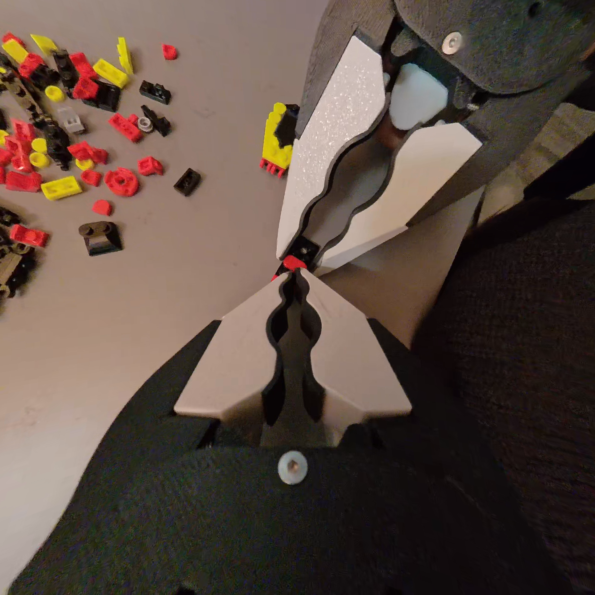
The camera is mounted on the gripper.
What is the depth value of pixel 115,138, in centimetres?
14.9 cm
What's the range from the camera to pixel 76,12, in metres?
0.153 m
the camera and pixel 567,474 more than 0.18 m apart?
No
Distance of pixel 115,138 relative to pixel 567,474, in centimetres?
27.7 cm
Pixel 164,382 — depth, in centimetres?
7.2 cm
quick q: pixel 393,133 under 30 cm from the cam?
Yes
